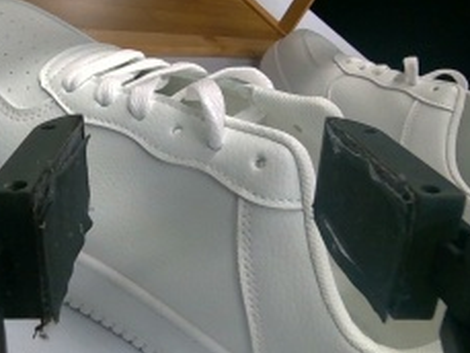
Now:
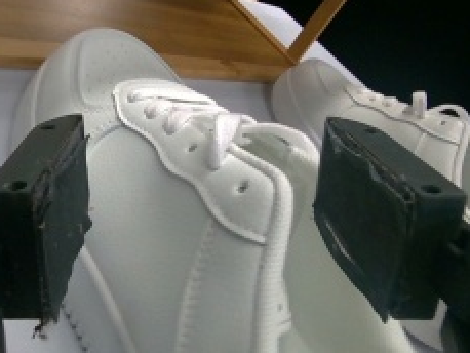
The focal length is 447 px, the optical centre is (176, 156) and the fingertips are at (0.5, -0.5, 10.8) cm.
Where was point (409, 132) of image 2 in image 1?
[400, 100]
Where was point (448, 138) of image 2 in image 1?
[442, 105]
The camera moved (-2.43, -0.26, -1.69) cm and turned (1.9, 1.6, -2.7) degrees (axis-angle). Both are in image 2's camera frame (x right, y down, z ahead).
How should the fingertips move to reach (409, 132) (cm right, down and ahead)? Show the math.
Same point in image 1: (400, 100)
Lens distortion: small
Without the rotation = (400, 100) rotated by (-1.9, -1.6, 2.7) degrees = (386, 126)
Disparity in x = 386 - 409 = -23 px
Pixels from centre = 386 - 176 = 210 px
Depth = (focal length · move right - pixels from centre · move ahead) / disparity = (447 · (-2.43) - 210 · (-1.69)) / (-23) = (-1086.21 - (-354.9)) / (-23) = -731.31 / (-23) = 31.8 cm
Right of the camera = (x - centre x) · depth / focal length = (409 - 176) · 31.8 / 447 = 16.6 cm
Down from the camera = (y - centre y) · depth / focal length = (132 - 156) · 31.8 / 447 = -1.7 cm
From the fingertips = (right, down, depth) - fingertips = (16.6, -1.7, 31.8) - (0.5, -0.5, 10.8) = (16.1, -1.2, 21.0) cm
Between the fingers? no
